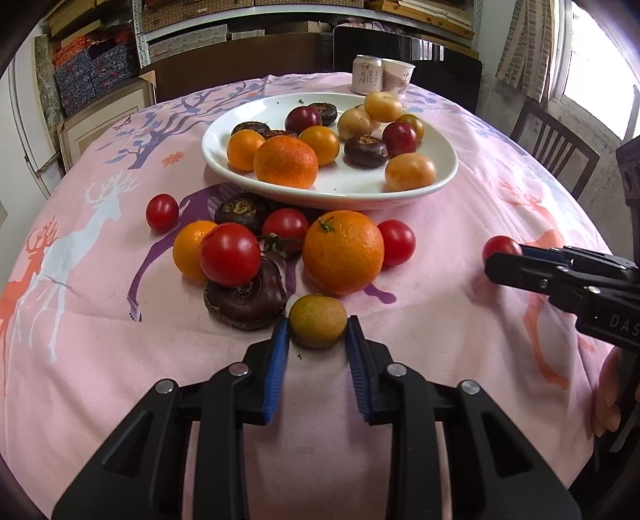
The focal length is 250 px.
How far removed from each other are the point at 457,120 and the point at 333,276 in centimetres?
42.5

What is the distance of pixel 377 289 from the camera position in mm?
145

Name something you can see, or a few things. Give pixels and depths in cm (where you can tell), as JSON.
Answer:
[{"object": "lone small red tomato", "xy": [161, 212], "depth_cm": 15.9}, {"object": "bench", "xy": [100, 360]}, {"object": "small yellow-green fruit", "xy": [318, 326], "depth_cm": 10.9}, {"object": "dark brown fruit", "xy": [244, 304], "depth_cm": 11.7}, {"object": "small orange fruit", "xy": [188, 250], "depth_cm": 12.4}]

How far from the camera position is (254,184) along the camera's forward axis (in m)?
0.149

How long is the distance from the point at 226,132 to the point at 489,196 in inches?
11.42

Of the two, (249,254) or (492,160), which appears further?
(492,160)

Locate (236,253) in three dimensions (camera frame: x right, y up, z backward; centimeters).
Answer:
(-3.6, 0.5, -10.5)

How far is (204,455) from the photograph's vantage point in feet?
0.135

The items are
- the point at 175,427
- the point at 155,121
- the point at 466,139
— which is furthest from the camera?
the point at 155,121

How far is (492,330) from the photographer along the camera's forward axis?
0.404 ft

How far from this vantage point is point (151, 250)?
161 mm

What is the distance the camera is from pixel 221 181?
20.7 centimetres

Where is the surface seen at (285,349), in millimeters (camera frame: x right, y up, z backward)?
(-14, -38, -105)

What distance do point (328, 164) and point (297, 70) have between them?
1.112 meters

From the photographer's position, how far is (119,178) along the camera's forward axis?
0.223 metres

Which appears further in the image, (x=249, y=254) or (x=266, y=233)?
(x=266, y=233)

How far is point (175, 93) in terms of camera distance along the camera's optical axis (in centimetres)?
82.4

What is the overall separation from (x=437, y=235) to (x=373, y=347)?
0.404ft
